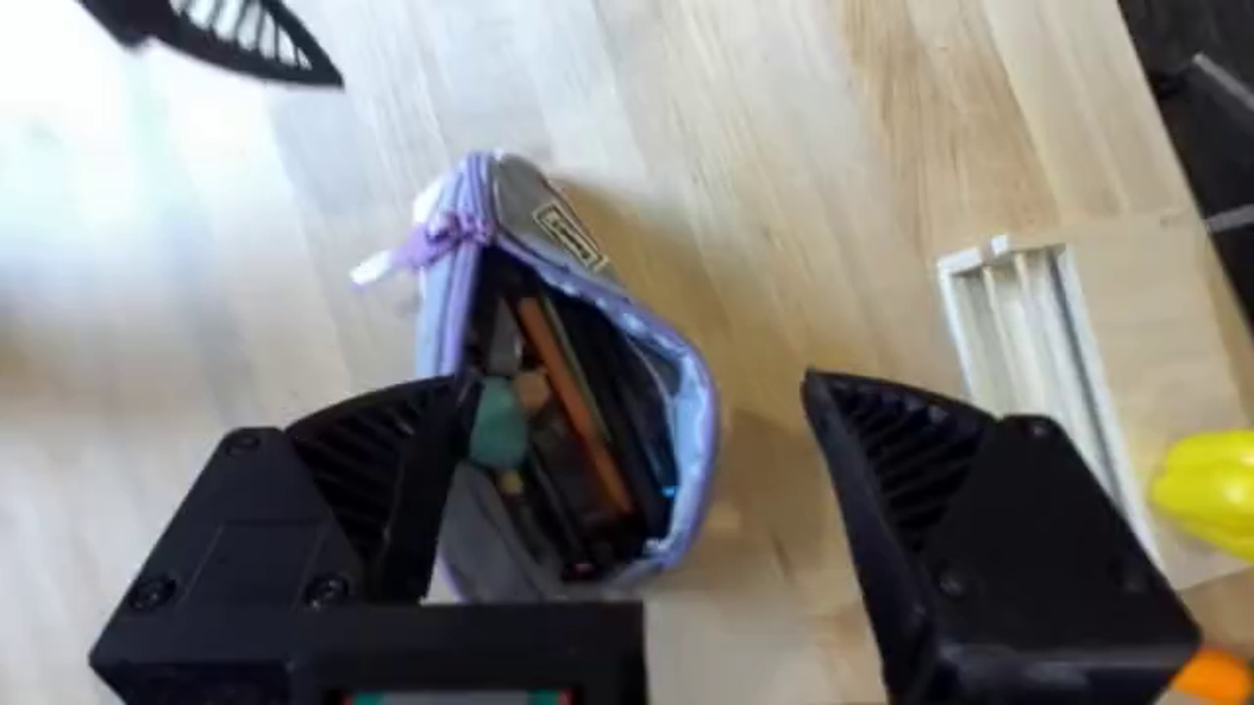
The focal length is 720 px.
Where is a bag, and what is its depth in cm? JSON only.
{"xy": [506, 261], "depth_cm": 32.5}
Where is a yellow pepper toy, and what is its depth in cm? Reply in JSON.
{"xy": [1204, 486], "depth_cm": 31.2}
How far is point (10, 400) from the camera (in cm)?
35.4
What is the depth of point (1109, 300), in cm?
36.0
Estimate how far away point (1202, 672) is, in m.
0.375
